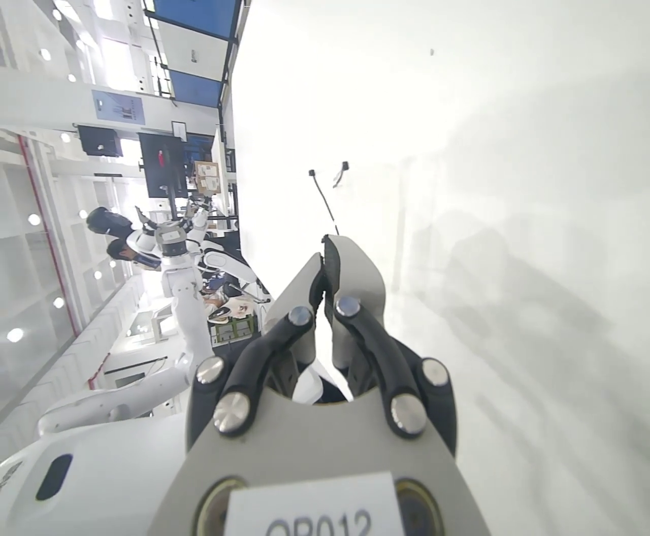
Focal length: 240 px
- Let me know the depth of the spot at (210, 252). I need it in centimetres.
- 187.3 centimetres or so.
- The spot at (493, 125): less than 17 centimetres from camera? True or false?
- true
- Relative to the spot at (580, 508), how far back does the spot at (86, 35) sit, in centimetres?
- My estimate is 387.5 centimetres.
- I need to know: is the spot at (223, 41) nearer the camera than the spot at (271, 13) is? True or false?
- false
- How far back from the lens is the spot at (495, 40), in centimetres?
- Around 9.9 centimetres.
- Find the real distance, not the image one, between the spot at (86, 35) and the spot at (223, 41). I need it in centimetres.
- Around 311.6 centimetres, point to point.
